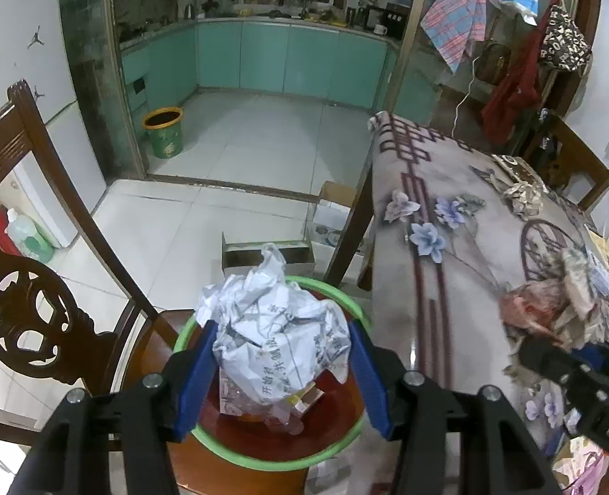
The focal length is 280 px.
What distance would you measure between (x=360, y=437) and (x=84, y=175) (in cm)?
159.7

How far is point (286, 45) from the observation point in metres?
1.891

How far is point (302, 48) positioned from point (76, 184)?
1975mm

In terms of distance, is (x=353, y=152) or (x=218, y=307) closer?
(x=218, y=307)

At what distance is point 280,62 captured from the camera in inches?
79.74

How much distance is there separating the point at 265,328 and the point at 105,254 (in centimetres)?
42.5

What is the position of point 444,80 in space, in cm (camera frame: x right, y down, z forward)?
(57.2, -66.9, 86.1)

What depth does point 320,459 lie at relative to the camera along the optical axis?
229 millimetres

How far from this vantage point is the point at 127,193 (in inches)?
52.27

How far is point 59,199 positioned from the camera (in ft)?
0.931

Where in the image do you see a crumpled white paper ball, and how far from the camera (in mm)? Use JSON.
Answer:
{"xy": [277, 333], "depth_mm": 105}

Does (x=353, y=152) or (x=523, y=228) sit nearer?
(x=523, y=228)

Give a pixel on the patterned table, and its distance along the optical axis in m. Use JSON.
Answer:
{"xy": [458, 288], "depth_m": 0.305}

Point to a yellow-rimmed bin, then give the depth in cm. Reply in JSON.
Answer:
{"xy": [163, 131], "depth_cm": 140.7}

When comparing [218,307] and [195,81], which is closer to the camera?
[218,307]

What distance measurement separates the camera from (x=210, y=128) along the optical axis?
1.819 m

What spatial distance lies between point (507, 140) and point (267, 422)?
1.391m

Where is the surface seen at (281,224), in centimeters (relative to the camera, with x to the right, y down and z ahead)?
(-11.1, -11.3, 132.7)

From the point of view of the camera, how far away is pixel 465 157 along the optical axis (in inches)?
20.98

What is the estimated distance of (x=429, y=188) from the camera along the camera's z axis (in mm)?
420
